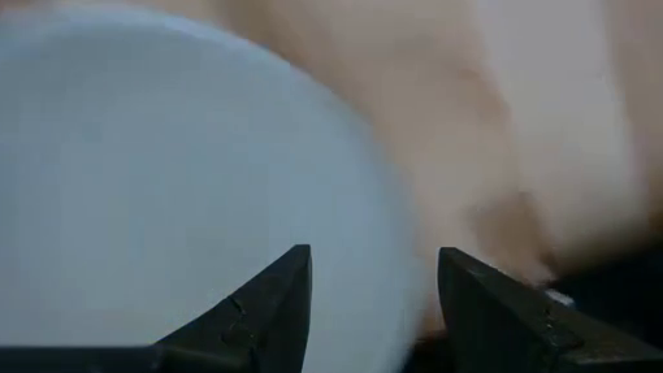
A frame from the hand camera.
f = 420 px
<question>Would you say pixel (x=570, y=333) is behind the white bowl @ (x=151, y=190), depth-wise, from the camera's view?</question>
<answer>Nope</answer>
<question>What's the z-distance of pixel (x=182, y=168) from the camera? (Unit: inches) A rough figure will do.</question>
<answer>7</answer>
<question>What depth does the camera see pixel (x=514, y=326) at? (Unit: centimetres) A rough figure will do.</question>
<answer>7</answer>
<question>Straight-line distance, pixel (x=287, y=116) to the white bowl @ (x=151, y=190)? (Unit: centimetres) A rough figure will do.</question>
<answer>7</answer>
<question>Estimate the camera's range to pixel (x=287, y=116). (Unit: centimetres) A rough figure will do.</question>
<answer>18</answer>
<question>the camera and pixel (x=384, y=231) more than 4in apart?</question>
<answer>Yep</answer>
